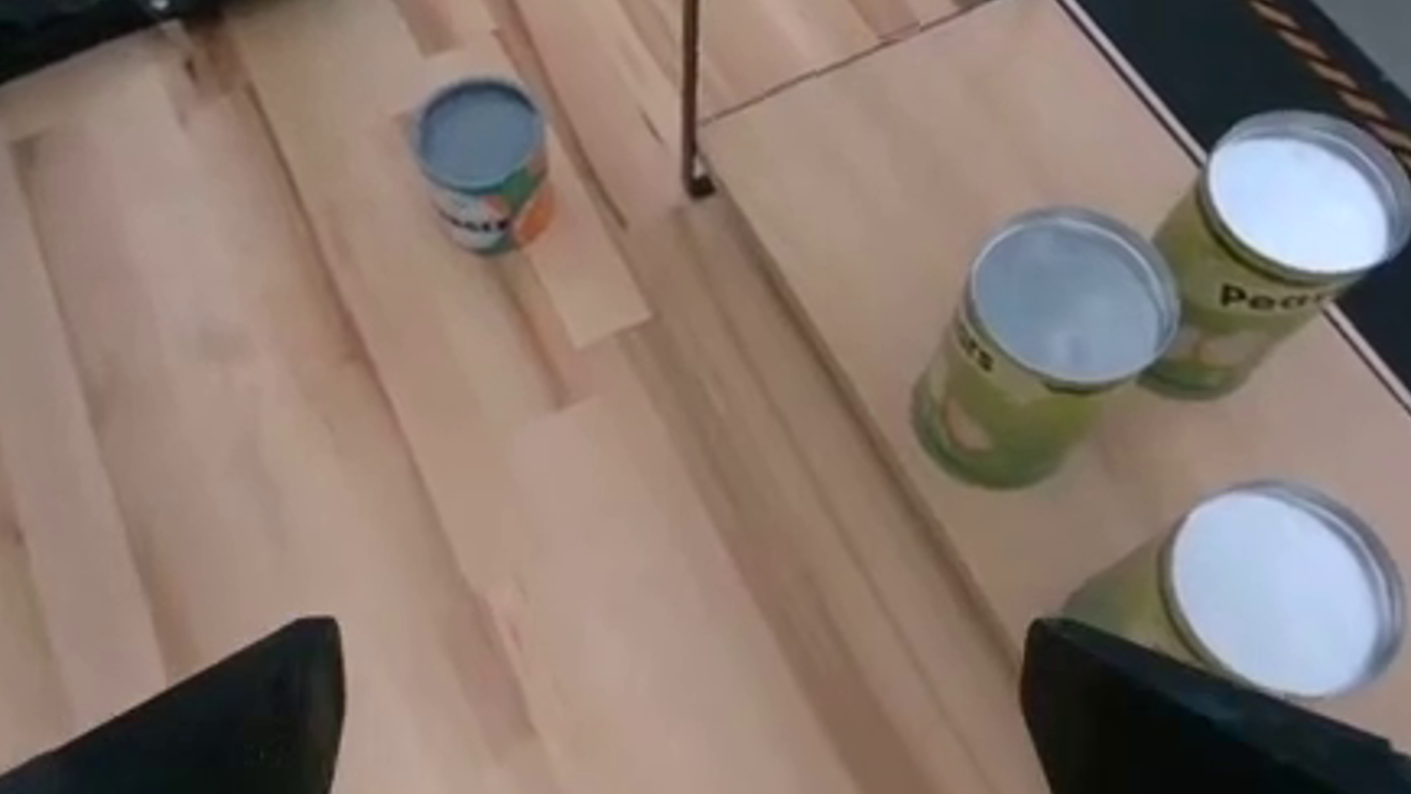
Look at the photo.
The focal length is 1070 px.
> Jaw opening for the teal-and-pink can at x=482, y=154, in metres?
0.057 m.
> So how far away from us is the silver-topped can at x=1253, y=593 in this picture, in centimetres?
31.6 cm.
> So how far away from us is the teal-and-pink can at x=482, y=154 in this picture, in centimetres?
50.2 cm.
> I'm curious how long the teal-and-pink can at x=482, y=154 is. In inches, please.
3.2 in.
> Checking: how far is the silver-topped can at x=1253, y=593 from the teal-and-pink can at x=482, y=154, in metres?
0.365 m.
